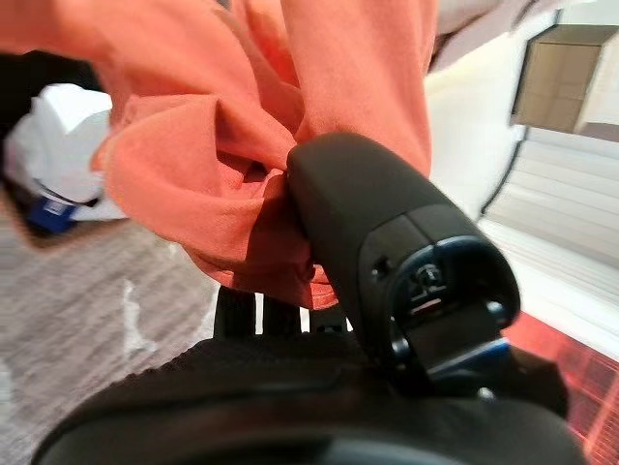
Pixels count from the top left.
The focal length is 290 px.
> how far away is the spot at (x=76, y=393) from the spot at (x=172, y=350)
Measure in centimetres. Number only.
21.1
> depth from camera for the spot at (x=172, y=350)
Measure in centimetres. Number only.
79.1
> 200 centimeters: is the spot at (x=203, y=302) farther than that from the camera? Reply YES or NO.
NO
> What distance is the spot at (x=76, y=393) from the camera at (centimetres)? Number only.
66.1
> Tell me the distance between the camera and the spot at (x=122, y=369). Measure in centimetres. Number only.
71.6
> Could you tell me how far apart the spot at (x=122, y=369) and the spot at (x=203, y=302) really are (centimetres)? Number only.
23.4
